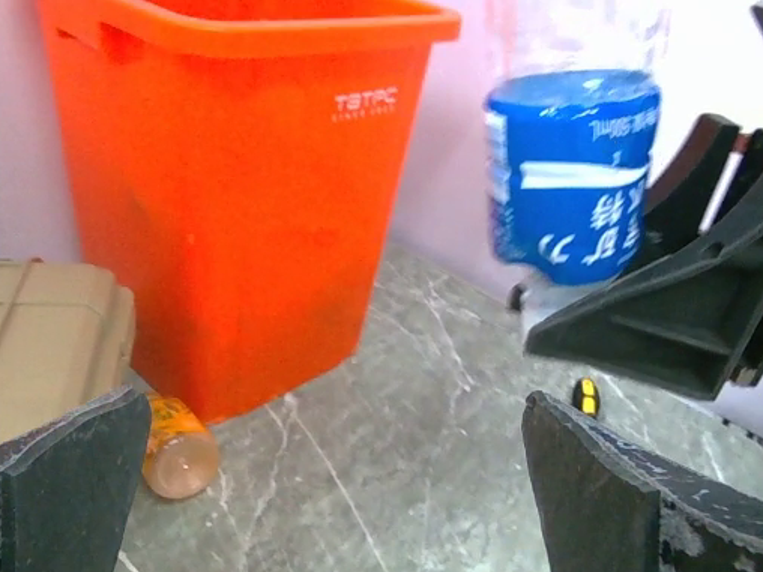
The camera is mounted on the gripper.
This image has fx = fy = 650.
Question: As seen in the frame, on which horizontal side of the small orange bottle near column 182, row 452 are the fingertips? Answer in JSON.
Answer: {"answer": "right"}

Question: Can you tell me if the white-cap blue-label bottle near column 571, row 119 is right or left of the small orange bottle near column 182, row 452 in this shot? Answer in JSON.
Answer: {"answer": "right"}

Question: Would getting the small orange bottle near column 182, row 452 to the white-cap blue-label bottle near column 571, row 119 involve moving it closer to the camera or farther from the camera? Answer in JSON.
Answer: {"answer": "closer"}

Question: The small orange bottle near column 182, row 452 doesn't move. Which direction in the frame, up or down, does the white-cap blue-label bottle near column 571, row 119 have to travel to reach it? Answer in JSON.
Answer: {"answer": "down"}

